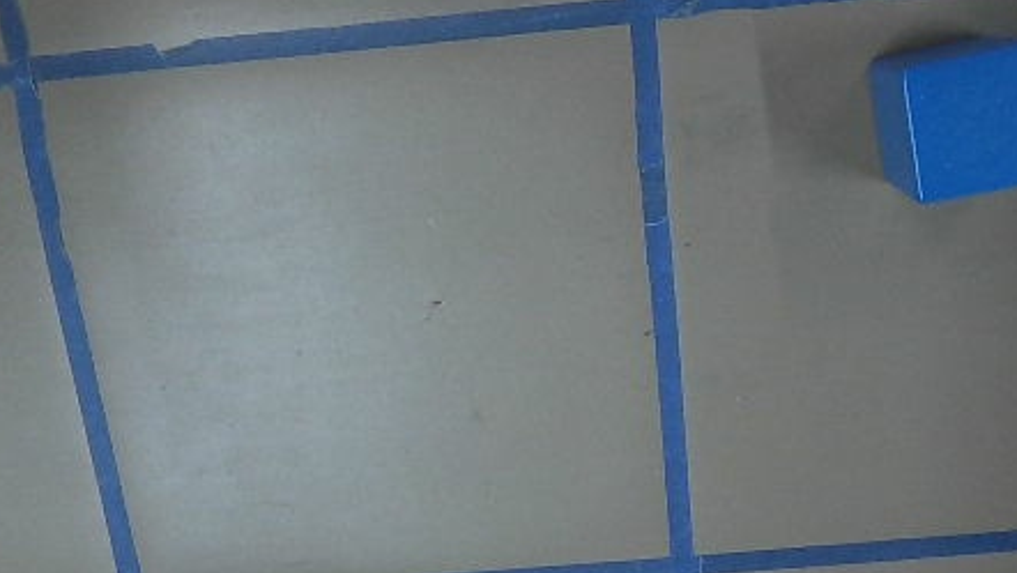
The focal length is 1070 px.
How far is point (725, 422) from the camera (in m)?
0.456
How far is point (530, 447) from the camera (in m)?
0.460
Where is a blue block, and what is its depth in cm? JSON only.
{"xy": [965, 127], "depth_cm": 37.2}
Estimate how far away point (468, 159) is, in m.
0.430
